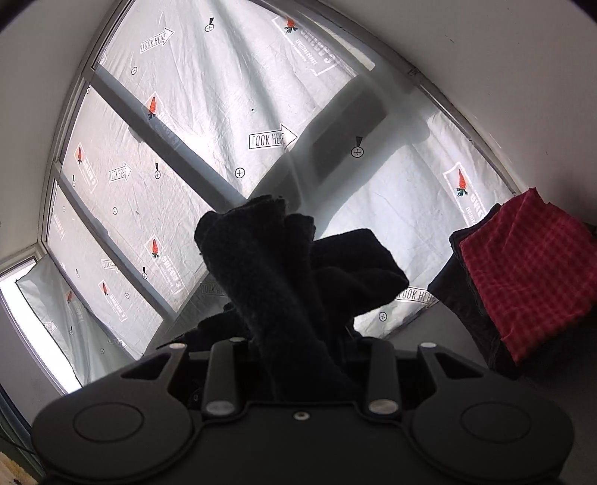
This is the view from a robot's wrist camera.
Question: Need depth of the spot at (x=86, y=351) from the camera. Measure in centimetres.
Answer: 105.2 cm from the camera.

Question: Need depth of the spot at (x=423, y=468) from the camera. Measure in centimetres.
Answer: 3.7 cm from the camera.

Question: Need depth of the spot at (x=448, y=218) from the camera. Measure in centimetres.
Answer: 60.6 cm from the camera.

